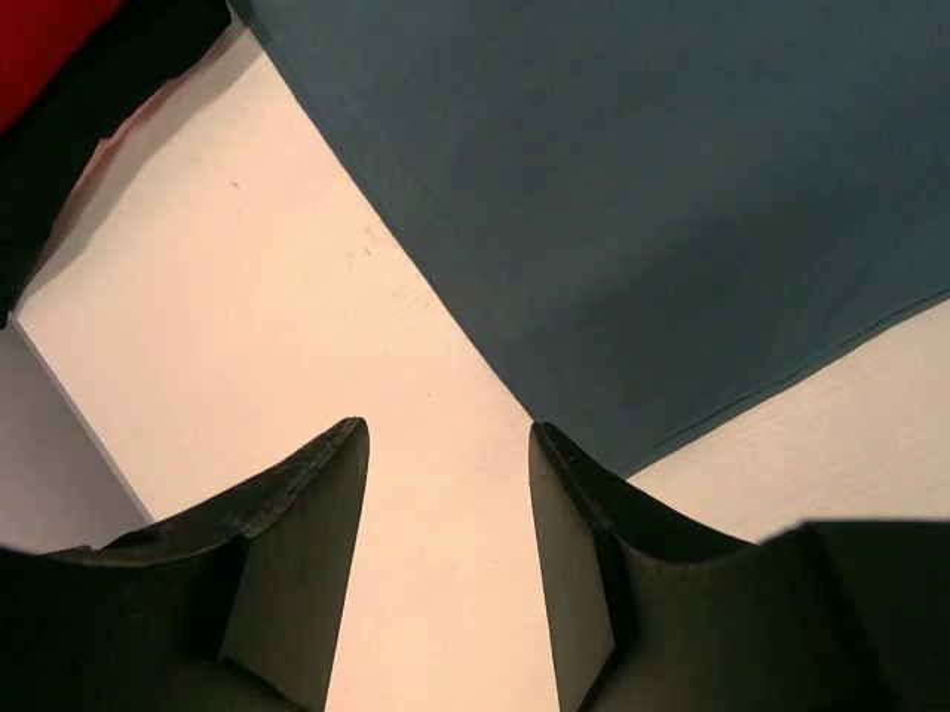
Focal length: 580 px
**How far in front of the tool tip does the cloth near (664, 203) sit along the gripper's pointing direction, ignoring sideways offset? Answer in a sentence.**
The gripper's remaining advance to be level with the cloth near (664, 203) is 135 millimeters.

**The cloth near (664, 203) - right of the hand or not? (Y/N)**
Y

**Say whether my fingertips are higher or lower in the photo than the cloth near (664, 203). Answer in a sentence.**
In the photo, the fingertips appear lower than the cloth near (664, 203).

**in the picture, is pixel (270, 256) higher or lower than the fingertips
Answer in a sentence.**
In the picture, pixel (270, 256) appears higher than the fingertips.

